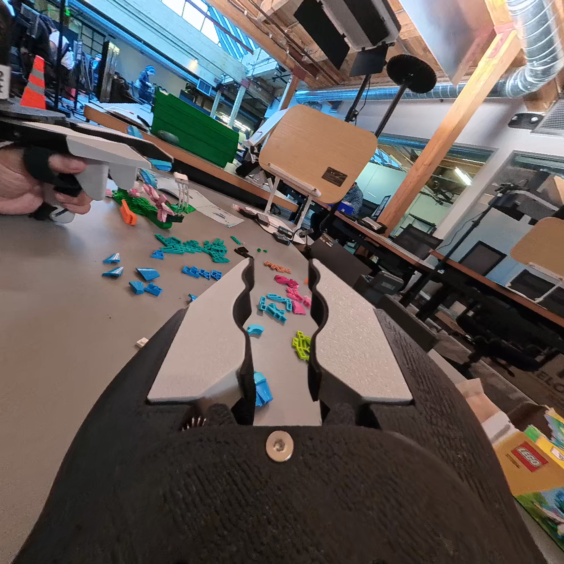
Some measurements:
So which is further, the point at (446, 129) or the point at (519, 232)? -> Farther: the point at (519, 232)
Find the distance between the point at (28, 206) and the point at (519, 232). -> approx 4.41 metres
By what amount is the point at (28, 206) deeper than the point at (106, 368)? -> That's about 0.08 metres.
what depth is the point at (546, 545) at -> 0.22 metres, roughly.
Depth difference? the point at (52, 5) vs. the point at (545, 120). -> My estimate is 1.73 metres.
